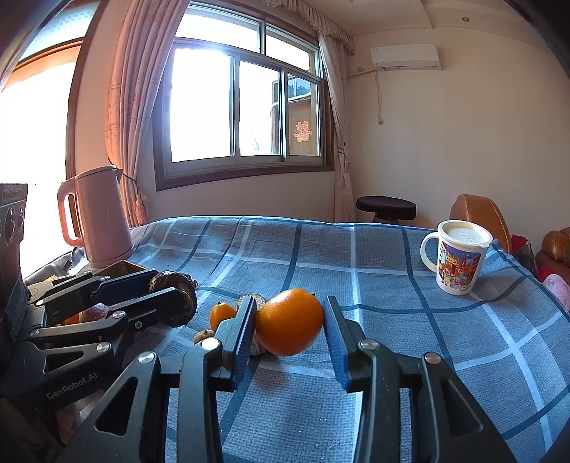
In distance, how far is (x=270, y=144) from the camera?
1.732 metres

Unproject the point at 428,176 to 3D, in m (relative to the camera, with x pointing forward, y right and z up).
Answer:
(1.841, 1.455, 0.707)

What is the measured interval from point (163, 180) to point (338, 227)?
109.0cm

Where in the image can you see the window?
[242,107]

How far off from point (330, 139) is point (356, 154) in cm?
40.0

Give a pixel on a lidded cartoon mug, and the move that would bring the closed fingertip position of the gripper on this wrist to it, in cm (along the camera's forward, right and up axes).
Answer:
(457,262), offset (11.4, 24.3, 1.2)

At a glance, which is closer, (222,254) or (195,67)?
(222,254)

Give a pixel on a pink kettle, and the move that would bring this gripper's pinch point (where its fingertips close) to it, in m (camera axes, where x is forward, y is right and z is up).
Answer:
[101,217], offset (0.230, -0.421, 0.099)

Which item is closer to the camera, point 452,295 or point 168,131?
point 452,295

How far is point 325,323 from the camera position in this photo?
0.105 metres

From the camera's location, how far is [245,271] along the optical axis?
0.359m

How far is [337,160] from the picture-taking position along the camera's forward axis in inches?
87.83

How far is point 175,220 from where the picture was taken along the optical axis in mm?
489

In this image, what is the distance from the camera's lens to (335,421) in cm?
12.6

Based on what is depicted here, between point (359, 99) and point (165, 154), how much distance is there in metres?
2.177

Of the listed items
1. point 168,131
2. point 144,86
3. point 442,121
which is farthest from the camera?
point 442,121

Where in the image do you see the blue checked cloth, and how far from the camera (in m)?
(392, 285), 0.310 m

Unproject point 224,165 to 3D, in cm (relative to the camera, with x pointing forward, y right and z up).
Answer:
(140.8, -43.4, 55.2)

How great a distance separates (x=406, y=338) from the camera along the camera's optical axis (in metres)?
0.204

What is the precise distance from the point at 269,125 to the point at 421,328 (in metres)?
1.859

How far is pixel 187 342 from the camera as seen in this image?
208mm
